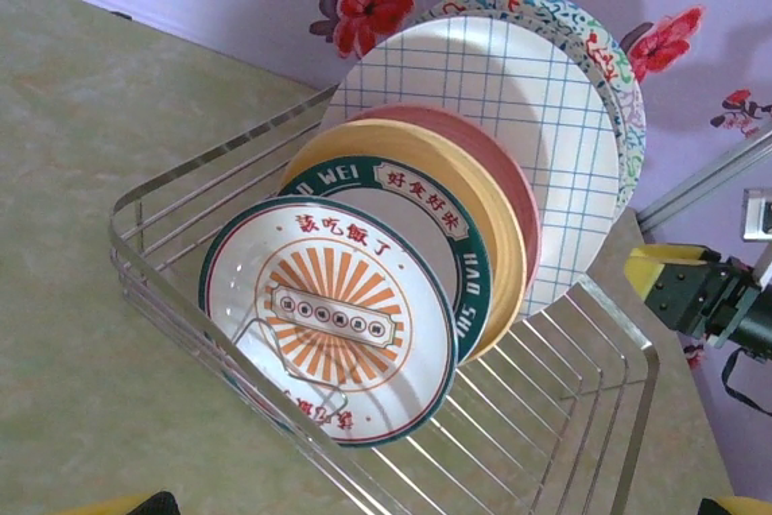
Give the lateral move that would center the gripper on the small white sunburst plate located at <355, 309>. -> Left 5.6 cm
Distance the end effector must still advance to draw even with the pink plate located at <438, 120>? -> 30.8 cm
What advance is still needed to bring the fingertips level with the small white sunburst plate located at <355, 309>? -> 24.0 cm
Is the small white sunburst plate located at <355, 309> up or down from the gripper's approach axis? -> Down
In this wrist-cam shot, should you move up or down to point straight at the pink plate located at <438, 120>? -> Up
